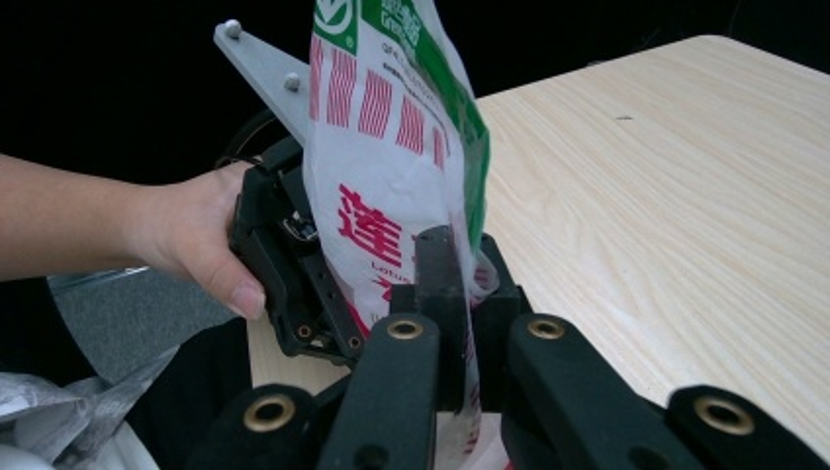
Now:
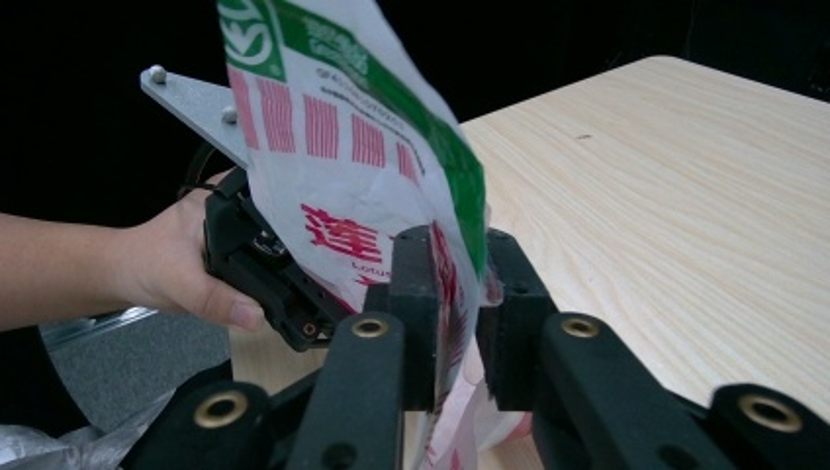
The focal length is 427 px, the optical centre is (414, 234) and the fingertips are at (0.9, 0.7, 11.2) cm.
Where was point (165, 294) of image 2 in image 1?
[177, 258]
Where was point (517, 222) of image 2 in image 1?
[549, 204]
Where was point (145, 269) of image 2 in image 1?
[165, 228]
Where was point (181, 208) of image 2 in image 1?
[217, 175]
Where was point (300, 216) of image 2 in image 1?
[336, 198]
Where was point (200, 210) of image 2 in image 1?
[237, 181]
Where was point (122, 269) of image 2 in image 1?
[141, 223]
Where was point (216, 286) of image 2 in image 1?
[228, 261]
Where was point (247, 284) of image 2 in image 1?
[261, 266]
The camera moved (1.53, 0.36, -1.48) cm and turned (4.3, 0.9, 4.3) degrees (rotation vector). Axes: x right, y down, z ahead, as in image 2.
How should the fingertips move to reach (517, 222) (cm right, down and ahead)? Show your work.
Same point in image 1: (549, 204)
Lens distortion: small
With the camera's turn undone = (549, 204) rotated by (-4.3, -0.9, -4.3) degrees = (540, 226)
Parallax in x = 540 - 517 = 23 px
Pixels from centre = 540 - 414 = 126 px
Depth = (focal length · move right - pixels from centre · move ahead) / parallax = (427 · 1.53 - 126 · (-1.48)) / 23 = (653.31 - (-186.48)) / 23 = 839.79 / 23 = 36.5 cm
Right of the camera = (x - centre x) · depth / focal length = (517 - 414) · 36.5 / 427 = 8.8 cm
Down from the camera = (y - centre y) · depth / focal length = (222 - 234) · 36.5 / 427 = -1.0 cm
From the fingertips = (right, down, depth) - fingertips = (8.8, -1.0, 36.5) - (0.9, 0.7, 11.2) = (7.9, -1.7, 25.3) cm
If I closed now, would that point be between the fingertips? no
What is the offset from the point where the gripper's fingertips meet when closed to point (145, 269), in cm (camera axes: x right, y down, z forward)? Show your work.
Same point in image 1: (165, 228)
Lens distortion: small
With the camera's turn undone = (165, 228) rotated by (-4.3, -0.9, -4.3) degrees = (157, 279)
Parallax in x = 157 - 145 = 12 px
Pixels from centre = 157 - 414 = -257 px
Depth = (focal length · move right - pixels from centre · move ahead) / parallax = (427 · 1.53 - (-257) · (-1.48)) / 12 = (653.31 - 380.36) / 12 = 272.95 / 12 = 22.7 cm
Right of the camera = (x - centre x) · depth / focal length = (145 - 414) · 22.7 / 427 = -14.3 cm
Down from the camera = (y - centre y) · depth / focal length = (269 - 234) · 22.7 / 427 = 1.9 cm
From the fingertips = (right, down, depth) - fingertips = (-14.3, 1.9, 22.7) - (0.9, 0.7, 11.2) = (-15.2, 1.2, 11.5) cm
If I closed now, would that point be between the fingertips? no
